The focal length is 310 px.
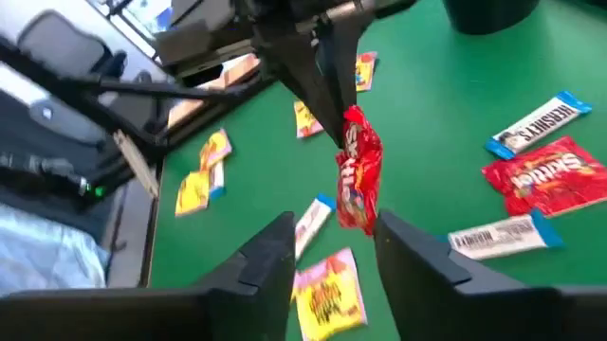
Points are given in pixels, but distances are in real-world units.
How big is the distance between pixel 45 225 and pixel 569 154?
2.41 metres

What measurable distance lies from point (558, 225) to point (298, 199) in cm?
28.3

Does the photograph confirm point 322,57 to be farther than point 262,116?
No

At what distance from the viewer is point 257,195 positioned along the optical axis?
474mm

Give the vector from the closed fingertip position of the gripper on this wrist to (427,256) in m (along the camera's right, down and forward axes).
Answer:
(0.017, 0.001, -0.039)

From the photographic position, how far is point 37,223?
1796 millimetres

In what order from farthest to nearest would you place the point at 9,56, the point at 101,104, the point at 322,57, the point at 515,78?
the point at 101,104
the point at 9,56
the point at 515,78
the point at 322,57

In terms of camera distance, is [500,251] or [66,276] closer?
[500,251]

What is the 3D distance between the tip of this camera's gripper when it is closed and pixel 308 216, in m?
0.29

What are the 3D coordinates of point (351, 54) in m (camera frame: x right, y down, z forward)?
(0.027, -0.073, 0.193)

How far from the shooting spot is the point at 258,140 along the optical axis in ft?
1.80

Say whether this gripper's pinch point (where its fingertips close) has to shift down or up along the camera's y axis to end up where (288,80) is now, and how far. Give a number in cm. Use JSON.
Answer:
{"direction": "up", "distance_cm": 7.9}

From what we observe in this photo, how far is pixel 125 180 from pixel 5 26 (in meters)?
2.78

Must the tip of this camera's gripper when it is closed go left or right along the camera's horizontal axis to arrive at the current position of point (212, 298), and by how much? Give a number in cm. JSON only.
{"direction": "left", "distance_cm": 2.1}

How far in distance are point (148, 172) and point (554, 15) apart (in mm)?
708

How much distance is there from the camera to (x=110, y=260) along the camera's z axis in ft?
6.73

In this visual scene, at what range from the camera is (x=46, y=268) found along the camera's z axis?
5.699 feet

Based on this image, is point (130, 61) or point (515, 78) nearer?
point (515, 78)

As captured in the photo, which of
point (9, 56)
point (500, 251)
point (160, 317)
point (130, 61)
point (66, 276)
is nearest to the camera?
point (160, 317)

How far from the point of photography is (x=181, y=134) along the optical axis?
2.256 feet

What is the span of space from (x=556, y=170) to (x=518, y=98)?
4.09 inches

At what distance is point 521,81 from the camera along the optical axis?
0.35 metres

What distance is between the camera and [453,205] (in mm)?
317

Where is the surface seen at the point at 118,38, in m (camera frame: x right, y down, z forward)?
(-1.620, -1.128, 2.593)

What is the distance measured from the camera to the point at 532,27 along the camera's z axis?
1.258ft

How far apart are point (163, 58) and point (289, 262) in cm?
13.7

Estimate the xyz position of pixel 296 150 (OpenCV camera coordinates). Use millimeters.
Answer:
(-19, -32, 483)
